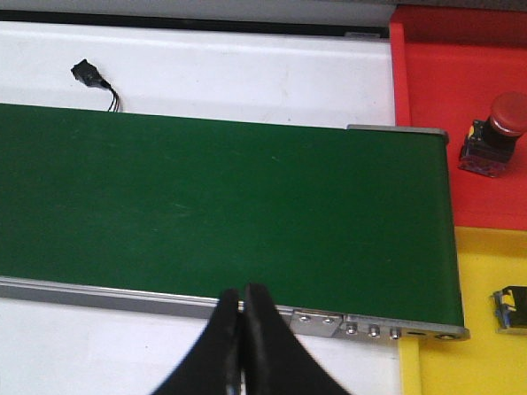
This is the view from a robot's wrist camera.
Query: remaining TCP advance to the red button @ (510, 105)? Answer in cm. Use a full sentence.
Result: The remaining forward travel before the fingers are even with the red button @ (510, 105) is 25 cm.
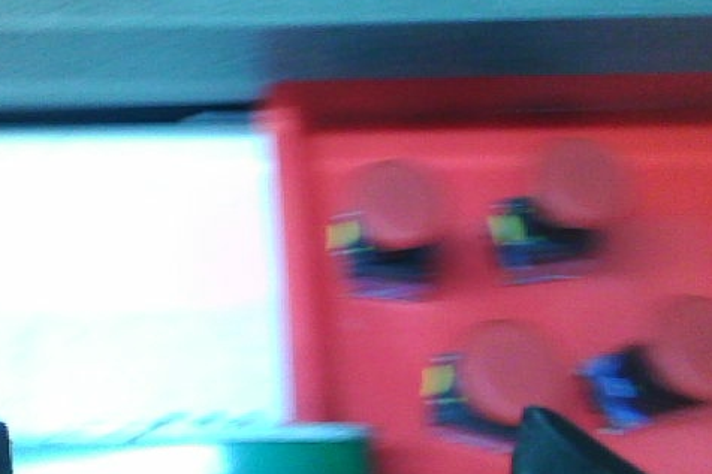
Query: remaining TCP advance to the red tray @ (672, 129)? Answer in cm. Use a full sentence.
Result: The remaining forward travel before the fingers are even with the red tray @ (672, 129) is 28 cm.
